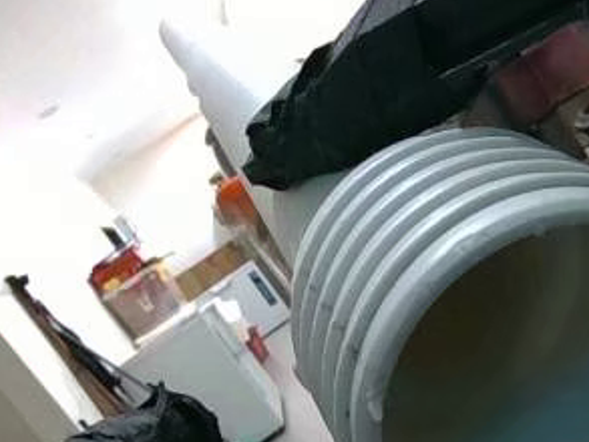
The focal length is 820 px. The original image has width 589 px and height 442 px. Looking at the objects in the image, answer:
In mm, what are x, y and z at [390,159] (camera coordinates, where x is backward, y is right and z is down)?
(-110, 13, -8)

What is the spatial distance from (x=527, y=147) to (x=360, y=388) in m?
0.037

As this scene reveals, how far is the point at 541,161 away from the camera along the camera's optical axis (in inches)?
3.73

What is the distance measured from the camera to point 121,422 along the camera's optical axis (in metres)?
0.089

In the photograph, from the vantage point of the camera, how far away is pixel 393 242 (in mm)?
94

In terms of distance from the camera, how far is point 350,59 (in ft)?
0.469

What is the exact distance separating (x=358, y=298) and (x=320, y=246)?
1.8 cm

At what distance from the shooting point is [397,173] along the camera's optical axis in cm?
10.5

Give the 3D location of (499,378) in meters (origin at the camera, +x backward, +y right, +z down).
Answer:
(-0.121, 0.032, 0.024)

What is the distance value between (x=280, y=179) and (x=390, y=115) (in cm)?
5.5

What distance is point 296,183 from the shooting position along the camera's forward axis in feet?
0.618

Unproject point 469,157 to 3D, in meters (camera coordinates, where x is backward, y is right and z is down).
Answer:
(-0.100, 0.022, -0.008)

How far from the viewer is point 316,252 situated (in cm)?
11.2

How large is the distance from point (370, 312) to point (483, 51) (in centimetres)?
5.7

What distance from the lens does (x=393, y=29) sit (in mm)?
135

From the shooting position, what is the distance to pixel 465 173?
0.314ft

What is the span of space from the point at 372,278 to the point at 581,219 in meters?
0.024
